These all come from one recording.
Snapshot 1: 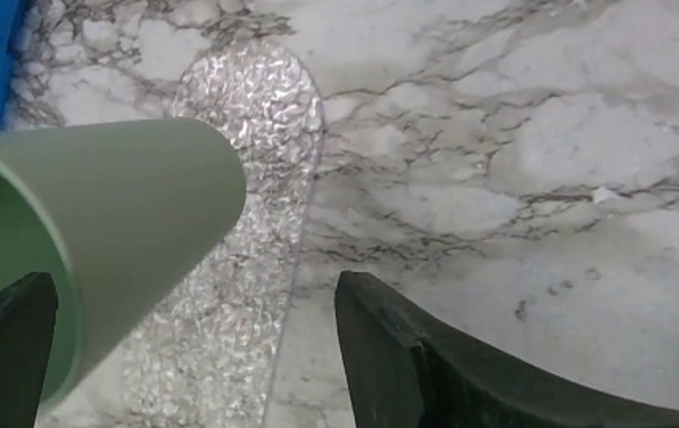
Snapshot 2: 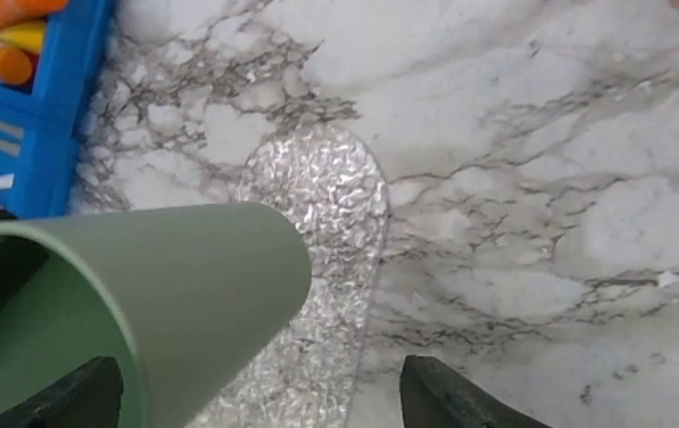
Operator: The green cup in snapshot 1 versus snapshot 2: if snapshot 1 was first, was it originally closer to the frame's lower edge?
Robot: no
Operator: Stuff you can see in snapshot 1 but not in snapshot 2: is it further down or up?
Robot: down
